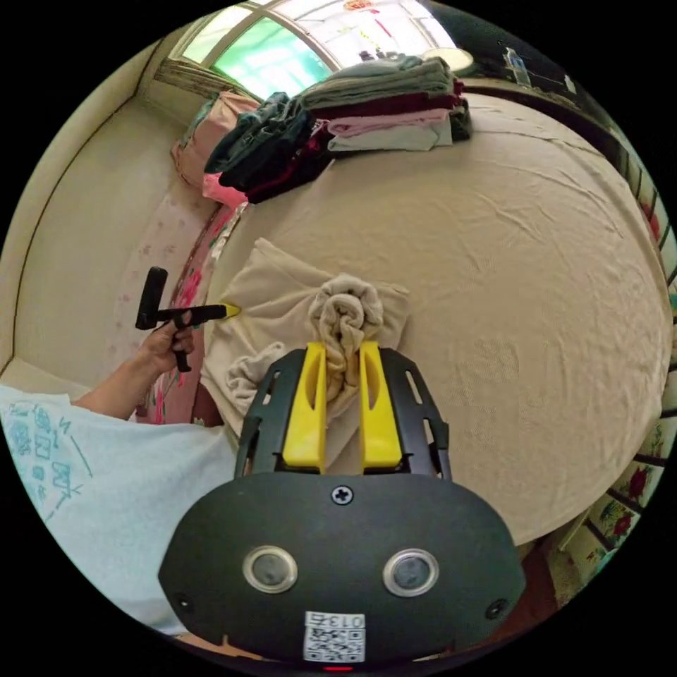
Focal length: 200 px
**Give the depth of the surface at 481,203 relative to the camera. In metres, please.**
0.218 m.

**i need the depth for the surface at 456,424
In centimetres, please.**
18.9 cm.

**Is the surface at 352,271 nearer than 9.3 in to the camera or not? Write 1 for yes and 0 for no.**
0

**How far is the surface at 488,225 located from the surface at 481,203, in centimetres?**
5.2 cm.

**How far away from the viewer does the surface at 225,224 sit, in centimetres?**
121.6 cm.

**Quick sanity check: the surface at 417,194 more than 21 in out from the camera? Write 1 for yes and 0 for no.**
0

